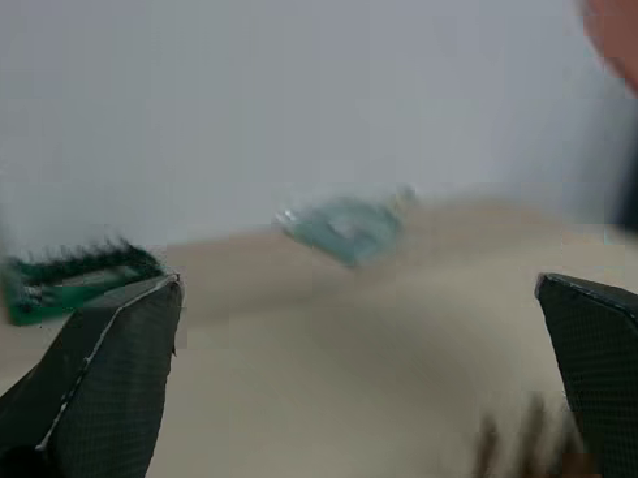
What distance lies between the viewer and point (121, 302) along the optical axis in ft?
0.254

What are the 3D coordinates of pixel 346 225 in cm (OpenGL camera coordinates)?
(3.9, 1.8, -72.1)

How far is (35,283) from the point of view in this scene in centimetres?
53.2

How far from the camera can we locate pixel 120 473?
0.233 feet

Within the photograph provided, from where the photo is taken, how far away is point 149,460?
8.2 cm

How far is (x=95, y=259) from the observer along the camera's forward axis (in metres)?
0.585

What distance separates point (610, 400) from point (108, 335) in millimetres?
75

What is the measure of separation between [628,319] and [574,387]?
0.88 inches

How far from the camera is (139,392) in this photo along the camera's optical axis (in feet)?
0.261

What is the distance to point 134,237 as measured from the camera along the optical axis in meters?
0.648

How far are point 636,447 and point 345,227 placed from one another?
64.6 cm

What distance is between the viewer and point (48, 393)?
0.201ft

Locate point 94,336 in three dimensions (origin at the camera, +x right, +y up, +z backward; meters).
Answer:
(-0.030, -0.013, -0.069)

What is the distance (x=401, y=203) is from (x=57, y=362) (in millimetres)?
744

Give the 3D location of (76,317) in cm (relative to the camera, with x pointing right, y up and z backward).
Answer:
(-3.5, -1.1, -7.4)

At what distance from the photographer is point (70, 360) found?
66 millimetres
